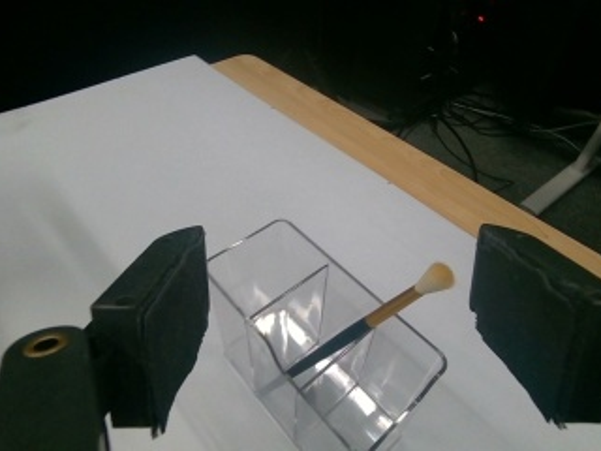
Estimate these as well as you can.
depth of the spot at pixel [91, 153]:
463 millimeters
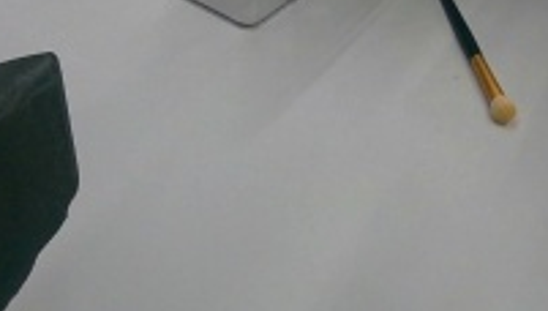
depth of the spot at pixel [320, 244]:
227 millimeters
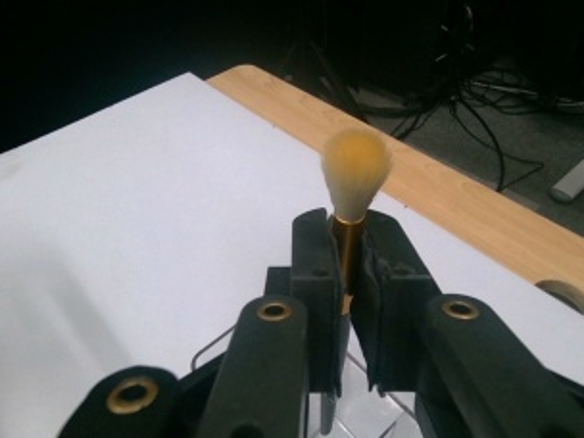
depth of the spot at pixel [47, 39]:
887 millimeters
